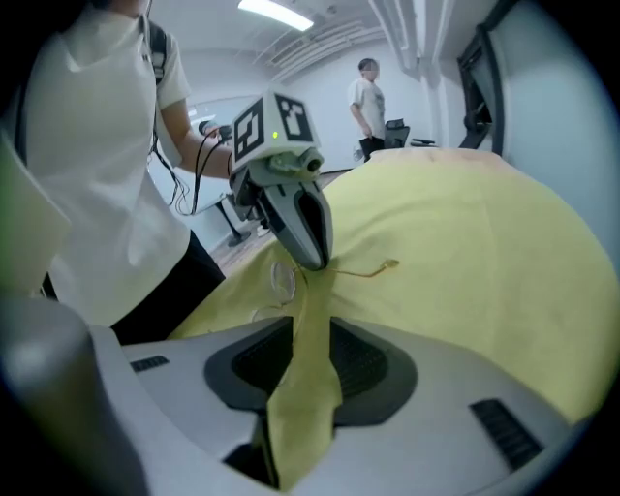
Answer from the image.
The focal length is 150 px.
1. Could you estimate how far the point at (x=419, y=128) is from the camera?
About 162cm.
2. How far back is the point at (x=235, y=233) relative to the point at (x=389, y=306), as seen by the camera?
About 200cm.
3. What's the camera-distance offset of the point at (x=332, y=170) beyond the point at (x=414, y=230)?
About 295cm.
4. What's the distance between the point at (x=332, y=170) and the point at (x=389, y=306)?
About 352cm.
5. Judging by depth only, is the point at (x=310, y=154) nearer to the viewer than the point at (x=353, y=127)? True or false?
True.
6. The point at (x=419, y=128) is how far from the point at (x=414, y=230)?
About 285cm.
